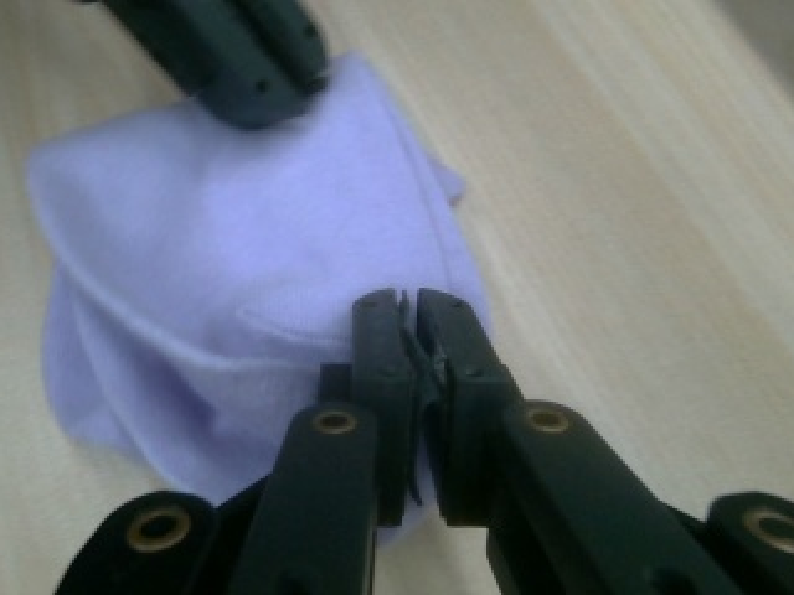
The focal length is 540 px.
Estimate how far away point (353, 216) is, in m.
0.108
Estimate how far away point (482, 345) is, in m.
0.075
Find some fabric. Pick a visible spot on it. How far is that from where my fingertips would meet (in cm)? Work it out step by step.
Where the fingertips would meet: pixel (399, 328), depth ≈ 11.2 cm
Fabric: pixel (241, 286), depth ≈ 10.4 cm
Forward = object depth − fingertip depth = 10.4 − 11.2 = -0.8 cm
Right of the fingertips ≈ -3.1 cm
Down from the fingertips ≈ -0.9 cm
Total distance = √(forward² + right² + down²) = √((-0.8)² + (-3.1)² + (-0.9)²) = 3.3 cm
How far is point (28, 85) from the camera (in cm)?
14.9
